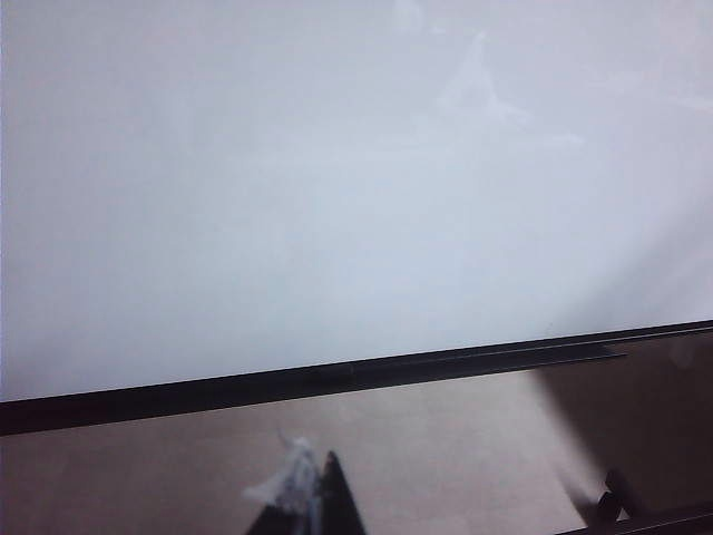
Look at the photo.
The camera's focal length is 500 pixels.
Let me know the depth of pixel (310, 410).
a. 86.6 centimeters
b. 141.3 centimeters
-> b. 141.3 centimeters
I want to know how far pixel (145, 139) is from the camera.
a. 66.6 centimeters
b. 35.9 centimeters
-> b. 35.9 centimeters
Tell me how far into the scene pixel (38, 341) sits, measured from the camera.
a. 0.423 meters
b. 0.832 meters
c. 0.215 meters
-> a. 0.423 meters
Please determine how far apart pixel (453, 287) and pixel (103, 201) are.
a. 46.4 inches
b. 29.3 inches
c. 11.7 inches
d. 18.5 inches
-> c. 11.7 inches
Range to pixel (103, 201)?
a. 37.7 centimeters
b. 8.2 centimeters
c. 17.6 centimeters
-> a. 37.7 centimeters
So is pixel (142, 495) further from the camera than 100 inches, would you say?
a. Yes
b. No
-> b. No
